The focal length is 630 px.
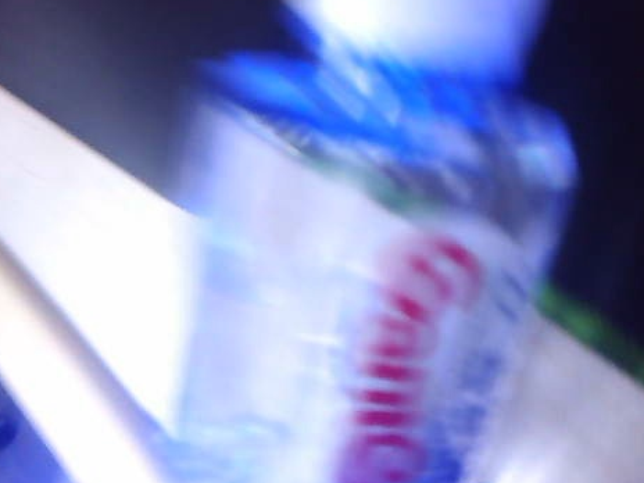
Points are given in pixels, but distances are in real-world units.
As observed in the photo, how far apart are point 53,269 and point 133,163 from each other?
0.058m

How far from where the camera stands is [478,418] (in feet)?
0.567

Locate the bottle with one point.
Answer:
(390, 315)

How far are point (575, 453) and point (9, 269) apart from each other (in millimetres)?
225

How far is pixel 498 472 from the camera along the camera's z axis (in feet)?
0.556

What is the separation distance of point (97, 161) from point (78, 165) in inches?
0.44

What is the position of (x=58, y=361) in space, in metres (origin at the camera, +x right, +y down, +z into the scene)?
(-0.102, 0.046, 0.239)

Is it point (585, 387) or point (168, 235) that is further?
point (168, 235)

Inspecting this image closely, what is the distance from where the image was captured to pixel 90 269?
24.4cm

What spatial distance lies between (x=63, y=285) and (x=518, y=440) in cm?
17.9

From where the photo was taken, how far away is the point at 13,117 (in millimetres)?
280

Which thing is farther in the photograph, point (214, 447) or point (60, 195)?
point (60, 195)

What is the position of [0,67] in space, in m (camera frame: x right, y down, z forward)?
(-0.150, -0.081, 0.289)

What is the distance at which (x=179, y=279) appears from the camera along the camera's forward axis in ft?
0.729

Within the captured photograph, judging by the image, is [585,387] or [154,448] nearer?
[585,387]

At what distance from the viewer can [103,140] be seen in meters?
0.250

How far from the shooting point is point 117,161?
24.5 centimetres

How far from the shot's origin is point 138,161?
23.9cm
